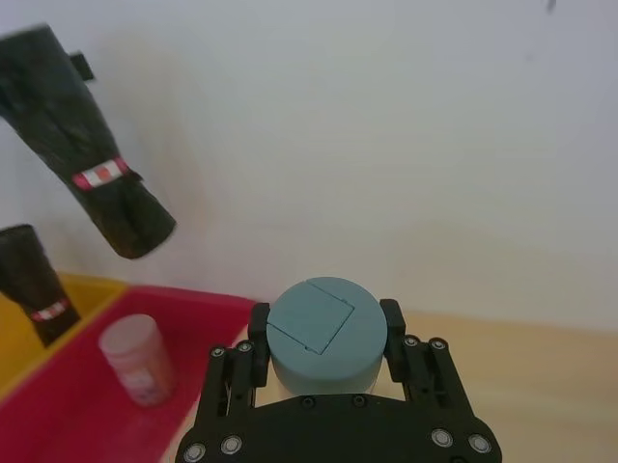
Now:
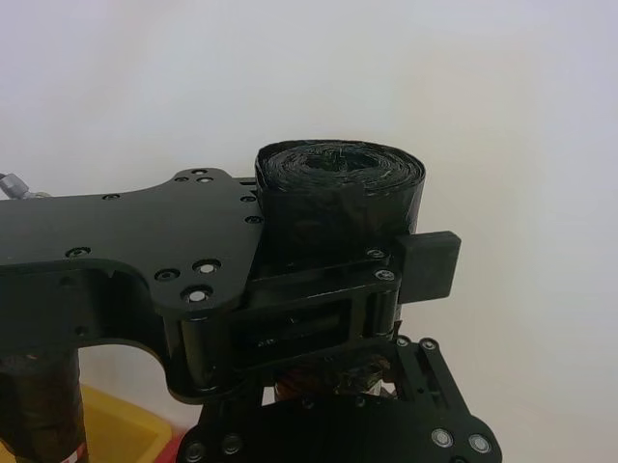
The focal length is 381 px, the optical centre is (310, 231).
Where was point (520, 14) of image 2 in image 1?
out of view
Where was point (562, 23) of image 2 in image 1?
out of view
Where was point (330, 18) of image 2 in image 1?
out of view
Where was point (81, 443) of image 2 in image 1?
[61, 298]
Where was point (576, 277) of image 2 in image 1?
[299, 83]
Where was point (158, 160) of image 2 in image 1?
hidden
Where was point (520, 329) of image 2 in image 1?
[286, 135]
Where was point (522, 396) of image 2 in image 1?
[310, 187]
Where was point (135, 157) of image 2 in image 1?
hidden
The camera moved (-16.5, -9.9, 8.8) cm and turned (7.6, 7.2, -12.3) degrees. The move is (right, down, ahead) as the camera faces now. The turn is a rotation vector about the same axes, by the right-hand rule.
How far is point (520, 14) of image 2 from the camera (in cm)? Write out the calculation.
Same point in image 1: out of view, so can't triangulate
Estimated depth ≈ 17.1 cm
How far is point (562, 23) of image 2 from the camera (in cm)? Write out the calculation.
Same point in image 1: out of view, so can't triangulate
Estimated depth ≈ 16.7 cm
